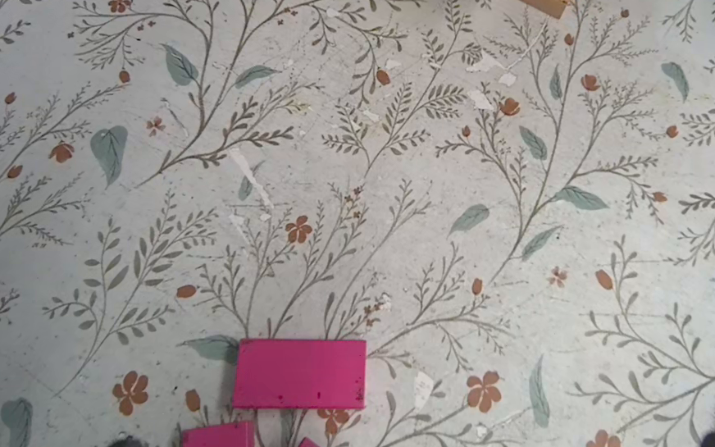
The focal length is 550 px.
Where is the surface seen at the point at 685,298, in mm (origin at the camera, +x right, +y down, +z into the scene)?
(178, 37, 289)

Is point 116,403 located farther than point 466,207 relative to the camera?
No

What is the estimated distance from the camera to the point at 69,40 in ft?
1.11

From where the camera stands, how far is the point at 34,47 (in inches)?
13.33

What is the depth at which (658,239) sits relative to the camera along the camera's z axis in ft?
0.98

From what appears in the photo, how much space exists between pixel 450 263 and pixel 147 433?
0.530 feet

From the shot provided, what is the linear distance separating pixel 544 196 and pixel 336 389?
148 millimetres

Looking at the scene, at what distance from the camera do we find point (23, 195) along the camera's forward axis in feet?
1.02

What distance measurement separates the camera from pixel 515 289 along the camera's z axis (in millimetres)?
292

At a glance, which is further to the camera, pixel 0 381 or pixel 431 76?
pixel 431 76

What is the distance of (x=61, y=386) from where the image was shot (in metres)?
0.28

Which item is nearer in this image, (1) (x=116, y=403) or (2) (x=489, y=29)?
(1) (x=116, y=403)

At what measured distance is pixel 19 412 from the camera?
28.2 centimetres

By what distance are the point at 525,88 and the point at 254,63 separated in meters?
0.17

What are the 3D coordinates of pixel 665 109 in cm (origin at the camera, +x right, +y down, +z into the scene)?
(19.3, -6.6, 32.1)

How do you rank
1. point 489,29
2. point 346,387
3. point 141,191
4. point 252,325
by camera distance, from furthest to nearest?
point 489,29, point 141,191, point 252,325, point 346,387

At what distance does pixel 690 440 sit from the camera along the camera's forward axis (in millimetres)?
270

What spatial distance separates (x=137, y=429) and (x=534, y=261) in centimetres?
20.7

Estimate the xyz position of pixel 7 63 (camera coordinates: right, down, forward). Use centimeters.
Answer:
(-20.1, -8.9, 33.5)

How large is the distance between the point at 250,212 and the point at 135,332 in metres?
0.08

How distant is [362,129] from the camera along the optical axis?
32.0 cm

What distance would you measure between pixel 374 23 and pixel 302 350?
19.1 centimetres

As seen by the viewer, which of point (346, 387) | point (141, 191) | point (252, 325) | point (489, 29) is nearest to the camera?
point (346, 387)
